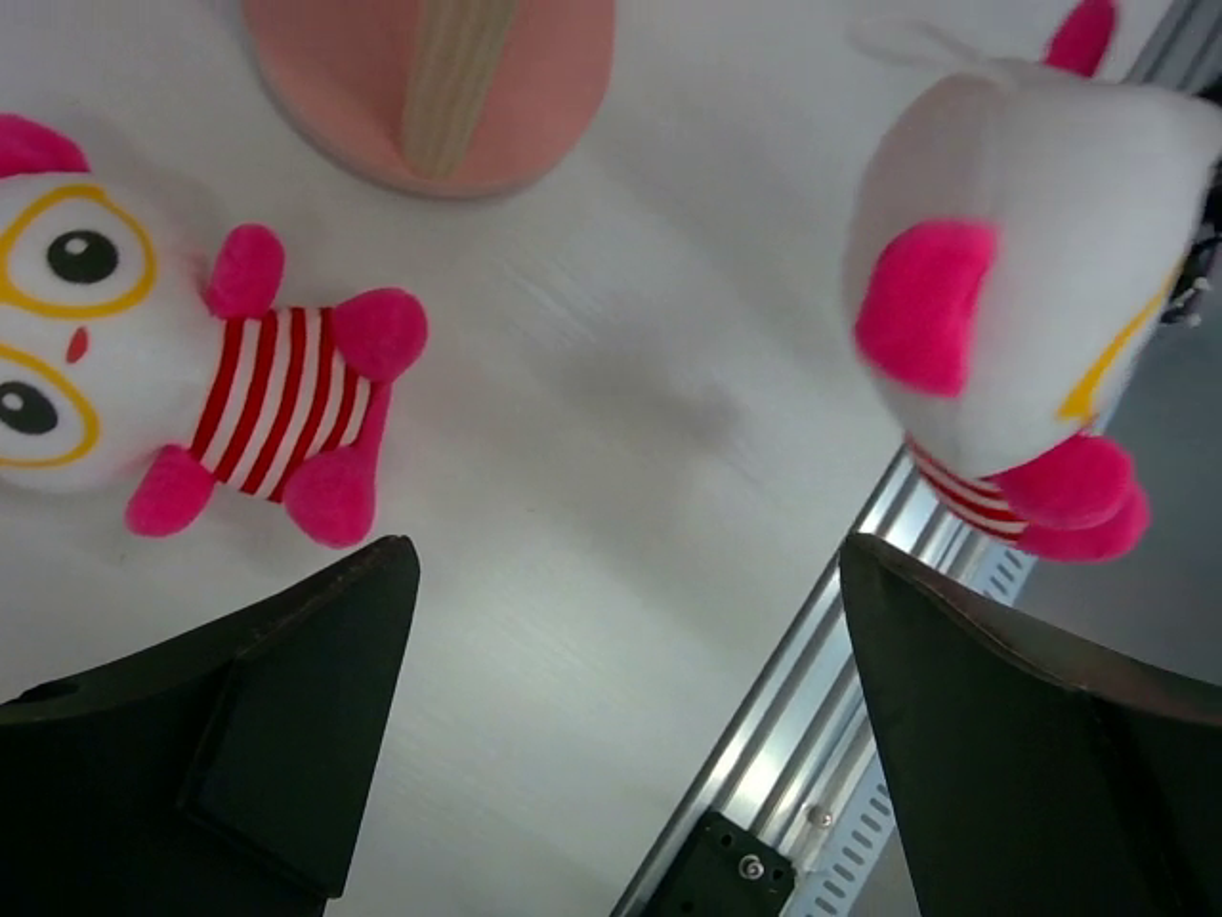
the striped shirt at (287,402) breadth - 5.9cm
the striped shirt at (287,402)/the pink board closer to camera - The striped shirt
